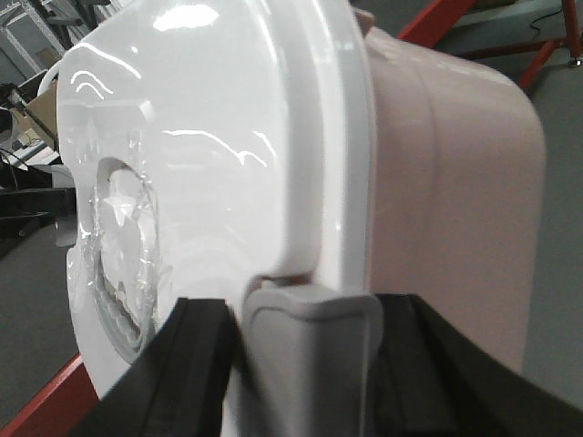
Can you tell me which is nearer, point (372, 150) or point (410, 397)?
point (410, 397)

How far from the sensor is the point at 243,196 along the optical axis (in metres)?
0.113

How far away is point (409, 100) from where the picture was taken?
0.115 m

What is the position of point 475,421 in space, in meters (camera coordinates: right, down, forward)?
(0.029, 0.034, 0.071)

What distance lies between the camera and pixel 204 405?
0.074 metres

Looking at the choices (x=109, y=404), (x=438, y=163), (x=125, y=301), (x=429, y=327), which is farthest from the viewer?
(x=125, y=301)

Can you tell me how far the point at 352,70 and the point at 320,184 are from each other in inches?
1.04

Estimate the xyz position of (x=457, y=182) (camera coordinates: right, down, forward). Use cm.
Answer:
(4.8, -0.6, 12.9)

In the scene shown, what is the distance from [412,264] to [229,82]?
0.228 feet

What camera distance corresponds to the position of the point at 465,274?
0.143 m

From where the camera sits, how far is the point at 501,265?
15.5cm

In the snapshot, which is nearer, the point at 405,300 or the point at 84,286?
the point at 405,300

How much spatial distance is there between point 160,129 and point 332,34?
63mm

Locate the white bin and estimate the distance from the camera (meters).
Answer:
(228, 164), 0.115 meters

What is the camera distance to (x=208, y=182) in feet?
0.384

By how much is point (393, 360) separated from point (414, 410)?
0.012m

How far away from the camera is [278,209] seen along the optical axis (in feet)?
0.338

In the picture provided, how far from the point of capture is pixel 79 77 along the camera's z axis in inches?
8.06
